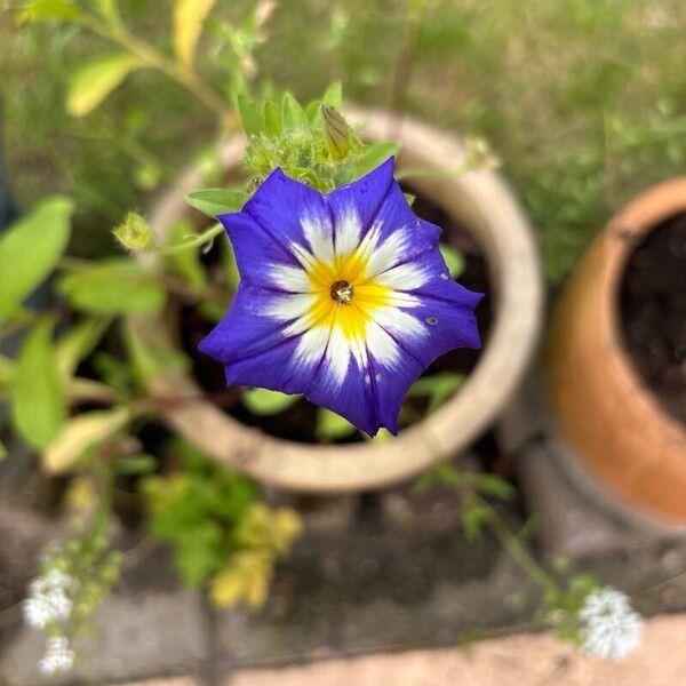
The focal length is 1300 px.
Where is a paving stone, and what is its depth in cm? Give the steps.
Location: (373, 597)
Edge pixels: (215, 631), (515, 569)
Size in the image = √((515 − 215)² + (631 − 569)²) = 306 px
Real size ≈ 19.0 cm
Depth = focal length × real size / size in the image = 1300 × 19.0 / 306 = 80.7 cm
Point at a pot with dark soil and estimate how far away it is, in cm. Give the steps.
Location: (422, 430)
Edge pixels: (213, 457), (525, 224)
Size in the image = √((525 − 213)² + (457 − 224)²) = 389 px
Real size ≈ 20.8 cm
Depth = focal length × real size / size in the image = 1300 × 20.8 / 389 = 69.5 cm
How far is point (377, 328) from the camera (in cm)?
51.1
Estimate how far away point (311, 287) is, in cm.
51.2
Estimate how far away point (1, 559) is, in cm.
81.2
